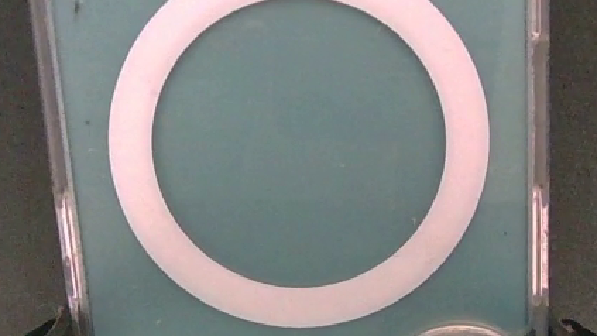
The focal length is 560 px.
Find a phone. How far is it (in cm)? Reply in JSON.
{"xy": [288, 4], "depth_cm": 7.8}
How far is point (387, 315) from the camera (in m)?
0.085
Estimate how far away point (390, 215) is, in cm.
8.2
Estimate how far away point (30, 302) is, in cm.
9.5
